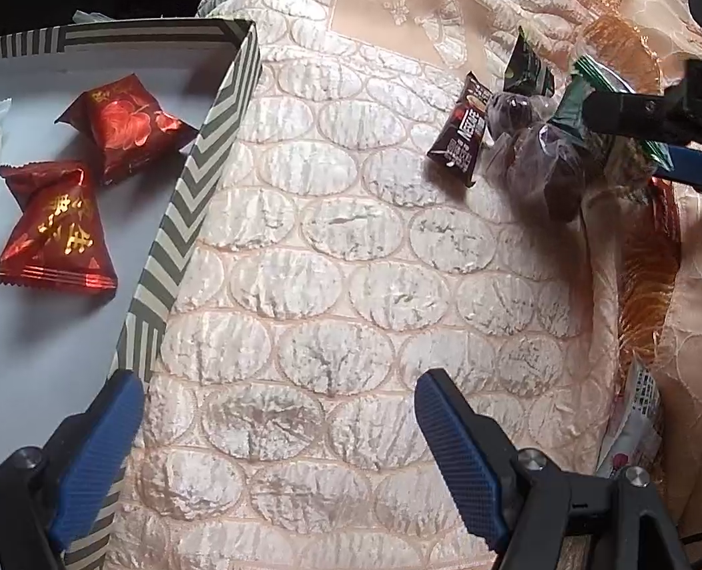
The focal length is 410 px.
Between the point at 601,133 and the point at 472,128, the one that lies farther from the camera is the point at 472,128.
The point at 472,128 and the point at 151,303 are 18.5 centimeters apart.
From where the picture was taken, the point at 285,281 is about 15.9 centimeters away.
